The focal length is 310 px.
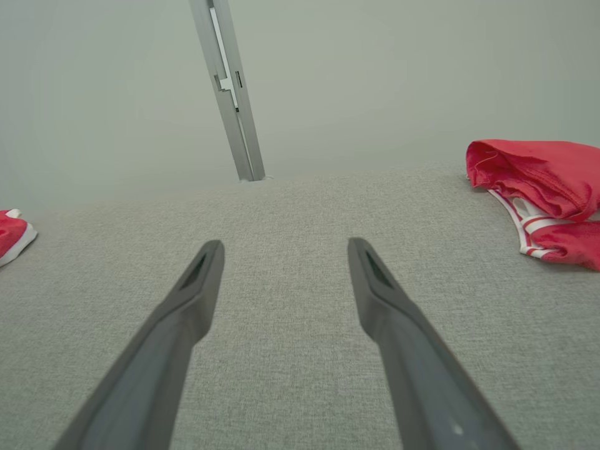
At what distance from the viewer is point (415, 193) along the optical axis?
36.9cm

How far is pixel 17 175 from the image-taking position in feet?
2.790

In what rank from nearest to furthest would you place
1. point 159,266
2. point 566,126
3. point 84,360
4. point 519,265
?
point 84,360
point 519,265
point 159,266
point 566,126

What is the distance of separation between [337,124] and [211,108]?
30.7cm

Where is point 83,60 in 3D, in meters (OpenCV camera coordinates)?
(-0.515, -0.393, 0.683)

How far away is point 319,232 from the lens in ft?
1.057

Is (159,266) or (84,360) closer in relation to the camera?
(84,360)

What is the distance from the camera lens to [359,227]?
32.1cm

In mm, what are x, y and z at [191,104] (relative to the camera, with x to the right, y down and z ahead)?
(-263, -295, 732)

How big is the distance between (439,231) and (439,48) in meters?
0.533

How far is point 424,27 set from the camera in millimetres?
633

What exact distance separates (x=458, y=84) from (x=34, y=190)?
1.191 m

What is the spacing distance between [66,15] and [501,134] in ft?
3.367

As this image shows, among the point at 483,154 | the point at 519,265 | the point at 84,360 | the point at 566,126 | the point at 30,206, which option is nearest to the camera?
the point at 84,360

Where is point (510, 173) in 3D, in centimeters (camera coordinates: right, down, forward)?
(21.9, -5.4, 33.7)

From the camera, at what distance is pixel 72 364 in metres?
0.227

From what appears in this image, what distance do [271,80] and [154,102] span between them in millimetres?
296

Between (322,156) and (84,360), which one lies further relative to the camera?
(322,156)

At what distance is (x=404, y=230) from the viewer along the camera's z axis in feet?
1.011

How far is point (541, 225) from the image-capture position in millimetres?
267

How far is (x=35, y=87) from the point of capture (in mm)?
716

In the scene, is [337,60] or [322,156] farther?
[322,156]

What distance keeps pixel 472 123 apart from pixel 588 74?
23.8 centimetres
